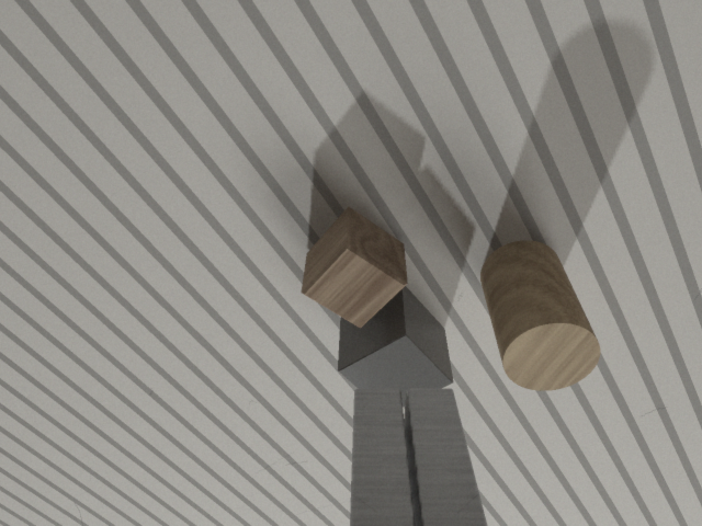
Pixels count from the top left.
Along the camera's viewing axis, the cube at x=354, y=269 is 17.5 cm out.
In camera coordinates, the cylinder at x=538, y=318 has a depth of 16.5 cm.
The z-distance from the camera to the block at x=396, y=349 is 18.8 cm.
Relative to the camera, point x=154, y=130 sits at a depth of 17.6 cm.
